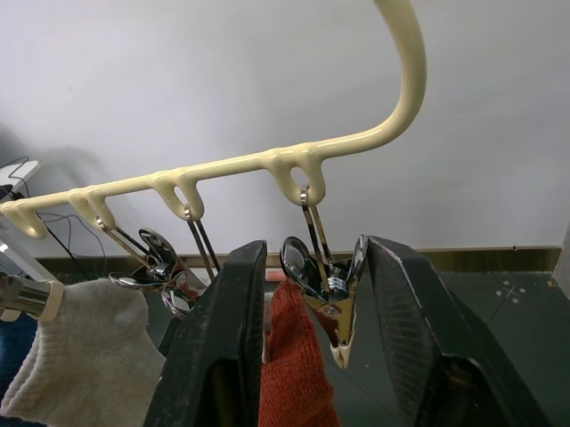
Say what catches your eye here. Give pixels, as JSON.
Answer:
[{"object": "metal clip", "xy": [329, 297]}]

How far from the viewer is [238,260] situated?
0.278 feet

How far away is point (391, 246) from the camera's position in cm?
9.2

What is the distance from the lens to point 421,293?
0.231ft

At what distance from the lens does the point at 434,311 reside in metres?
0.066

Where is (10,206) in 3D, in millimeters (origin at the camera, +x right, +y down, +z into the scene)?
(-147, -3, 183)

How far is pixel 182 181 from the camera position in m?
0.148

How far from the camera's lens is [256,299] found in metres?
0.077

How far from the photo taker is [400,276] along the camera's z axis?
0.079 meters

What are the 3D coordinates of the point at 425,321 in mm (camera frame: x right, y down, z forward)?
(27, 21, 65)

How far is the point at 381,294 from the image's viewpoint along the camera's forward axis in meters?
0.093
